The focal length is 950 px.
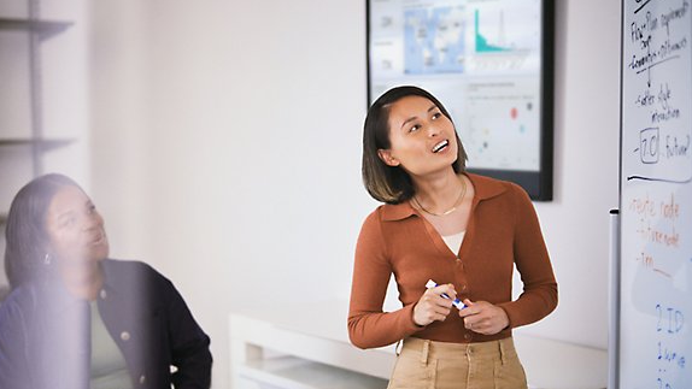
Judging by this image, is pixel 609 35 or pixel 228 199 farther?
pixel 228 199

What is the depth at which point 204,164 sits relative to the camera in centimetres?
230

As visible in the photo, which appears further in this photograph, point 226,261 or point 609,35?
point 226,261

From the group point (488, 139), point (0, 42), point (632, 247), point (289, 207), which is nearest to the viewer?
point (632, 247)

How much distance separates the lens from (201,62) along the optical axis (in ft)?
7.39

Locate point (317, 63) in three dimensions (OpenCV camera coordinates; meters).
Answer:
(-0.07, -0.34, 2.48)

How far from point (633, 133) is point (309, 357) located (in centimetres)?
102

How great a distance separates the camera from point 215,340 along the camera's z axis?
96.9 inches

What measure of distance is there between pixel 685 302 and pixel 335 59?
54.3 inches

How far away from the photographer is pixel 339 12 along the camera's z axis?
2.44m

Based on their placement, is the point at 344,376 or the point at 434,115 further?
the point at 344,376

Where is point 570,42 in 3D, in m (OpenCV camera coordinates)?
(0.46, -0.31, 1.97)

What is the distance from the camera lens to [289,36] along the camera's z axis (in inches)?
98.7

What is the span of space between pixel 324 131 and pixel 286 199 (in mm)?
219

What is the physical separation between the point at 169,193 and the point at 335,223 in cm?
56

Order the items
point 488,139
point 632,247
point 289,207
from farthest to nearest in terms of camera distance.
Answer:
point 289,207
point 488,139
point 632,247

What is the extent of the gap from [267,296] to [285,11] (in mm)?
766

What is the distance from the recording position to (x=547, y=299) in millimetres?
1570

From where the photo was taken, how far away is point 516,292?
2.11 meters

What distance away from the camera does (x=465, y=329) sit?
153cm

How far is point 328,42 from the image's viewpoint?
2.46m

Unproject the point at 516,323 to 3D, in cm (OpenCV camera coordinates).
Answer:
(27, 21, 152)

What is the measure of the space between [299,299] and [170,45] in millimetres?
835
